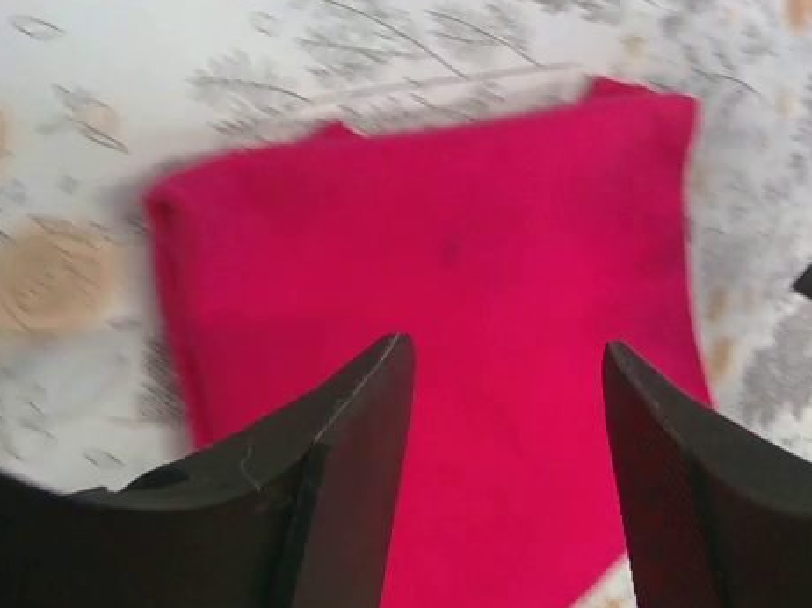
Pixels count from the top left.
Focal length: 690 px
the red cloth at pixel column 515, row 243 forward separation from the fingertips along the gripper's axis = 9.0 cm
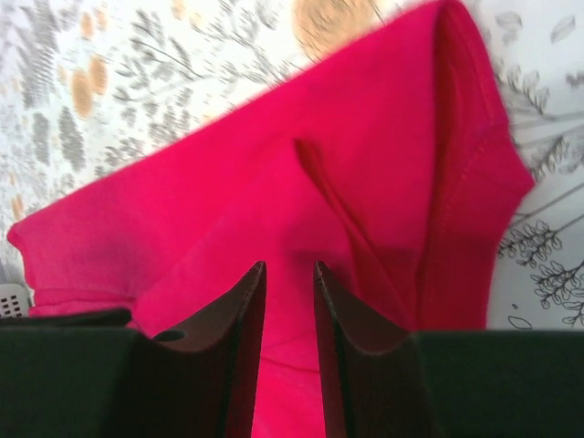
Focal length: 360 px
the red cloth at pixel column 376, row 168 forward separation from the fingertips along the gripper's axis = 2.3 cm
